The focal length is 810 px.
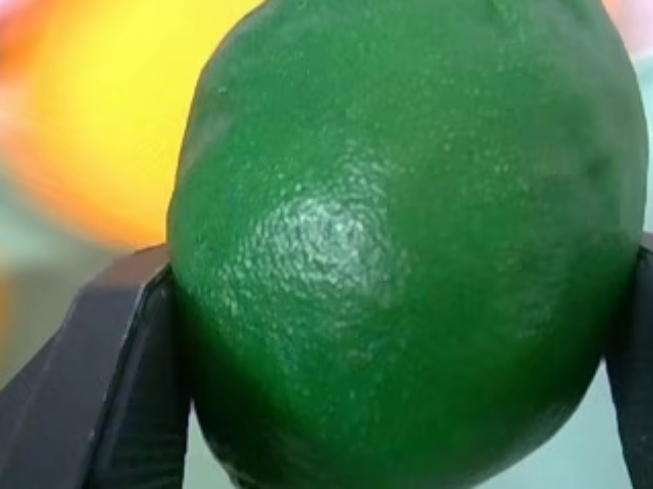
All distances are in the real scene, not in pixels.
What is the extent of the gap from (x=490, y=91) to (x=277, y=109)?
0.021 metres

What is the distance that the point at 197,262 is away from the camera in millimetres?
84

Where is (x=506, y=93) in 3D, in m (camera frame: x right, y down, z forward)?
(0.018, -0.015, 0.080)

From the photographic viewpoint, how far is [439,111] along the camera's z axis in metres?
0.078

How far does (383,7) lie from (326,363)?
0.124 ft

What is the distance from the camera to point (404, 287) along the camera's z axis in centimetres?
7.6

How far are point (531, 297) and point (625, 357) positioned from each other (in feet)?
0.068

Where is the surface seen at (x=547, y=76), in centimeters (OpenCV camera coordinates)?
(2.3, -1.7, 8.3)

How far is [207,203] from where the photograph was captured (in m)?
0.084

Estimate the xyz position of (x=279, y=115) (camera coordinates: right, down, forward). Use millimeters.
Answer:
(-5, -13, 82)

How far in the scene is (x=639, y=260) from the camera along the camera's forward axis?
3.55 inches

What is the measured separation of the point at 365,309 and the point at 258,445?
0.063 feet

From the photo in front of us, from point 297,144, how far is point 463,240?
0.061 feet

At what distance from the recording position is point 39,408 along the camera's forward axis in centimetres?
6.7

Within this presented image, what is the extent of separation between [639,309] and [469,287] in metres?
0.024

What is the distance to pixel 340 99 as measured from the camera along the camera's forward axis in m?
0.080

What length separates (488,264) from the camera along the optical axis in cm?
7.7

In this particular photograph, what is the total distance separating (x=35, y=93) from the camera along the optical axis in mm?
270
